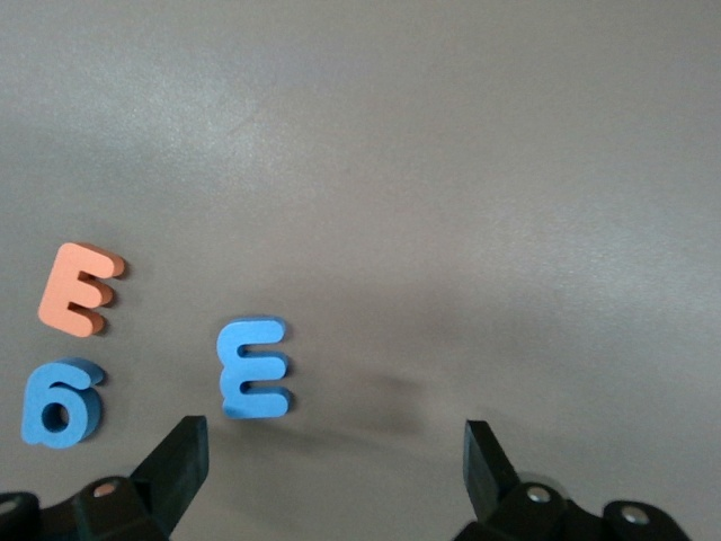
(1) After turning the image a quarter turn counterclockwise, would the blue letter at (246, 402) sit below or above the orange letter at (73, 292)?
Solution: above
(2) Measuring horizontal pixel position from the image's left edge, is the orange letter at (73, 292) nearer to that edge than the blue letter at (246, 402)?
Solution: yes
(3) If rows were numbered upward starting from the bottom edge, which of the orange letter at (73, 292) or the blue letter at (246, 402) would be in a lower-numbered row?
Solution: the blue letter
